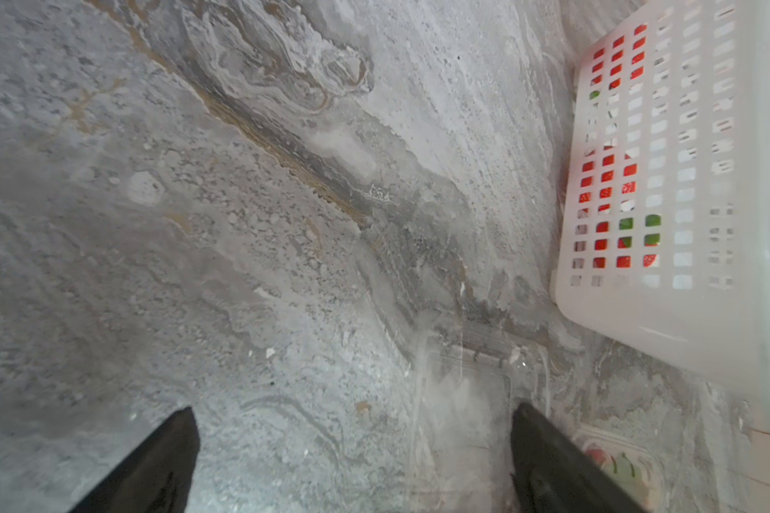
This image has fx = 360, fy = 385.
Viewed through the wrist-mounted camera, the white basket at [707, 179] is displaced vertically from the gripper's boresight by 0.024 metres up.
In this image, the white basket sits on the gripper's right.
